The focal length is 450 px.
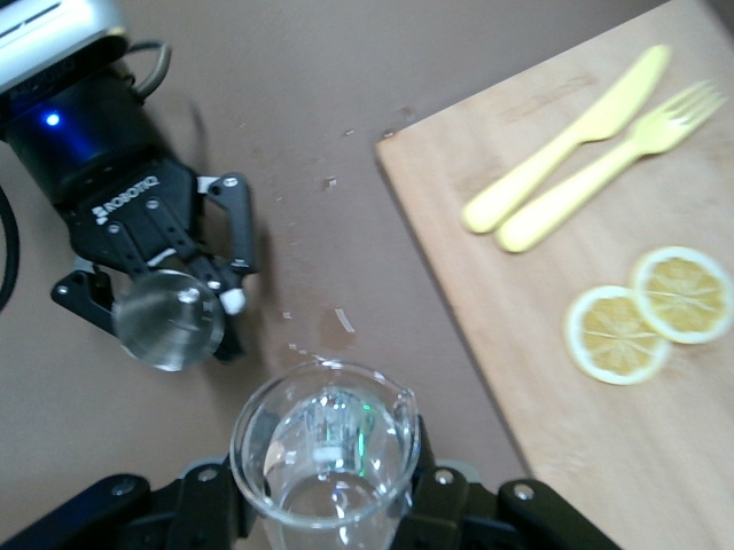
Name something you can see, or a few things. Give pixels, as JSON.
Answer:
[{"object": "clear glass beaker", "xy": [325, 441]}]

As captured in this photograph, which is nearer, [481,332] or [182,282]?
[182,282]

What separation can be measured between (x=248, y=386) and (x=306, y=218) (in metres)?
0.127

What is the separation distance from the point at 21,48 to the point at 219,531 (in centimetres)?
23.1

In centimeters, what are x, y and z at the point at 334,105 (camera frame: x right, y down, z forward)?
(-2.7, -13.0, 33.5)

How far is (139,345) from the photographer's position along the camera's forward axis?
0.214 meters

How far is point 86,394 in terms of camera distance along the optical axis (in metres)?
0.325

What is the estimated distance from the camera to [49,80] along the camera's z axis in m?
0.220

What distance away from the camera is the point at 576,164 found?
28.1cm

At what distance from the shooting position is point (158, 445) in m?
0.311

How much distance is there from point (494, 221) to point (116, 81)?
23.8 cm

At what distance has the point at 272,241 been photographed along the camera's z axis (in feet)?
1.064

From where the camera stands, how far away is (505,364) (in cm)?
27.3

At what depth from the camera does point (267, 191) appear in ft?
1.087

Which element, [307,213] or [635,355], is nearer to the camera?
[635,355]

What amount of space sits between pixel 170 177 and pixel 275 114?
0.380 ft

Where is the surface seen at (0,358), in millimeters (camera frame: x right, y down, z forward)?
(-285, 63, 339)

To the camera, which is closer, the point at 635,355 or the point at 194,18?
the point at 635,355
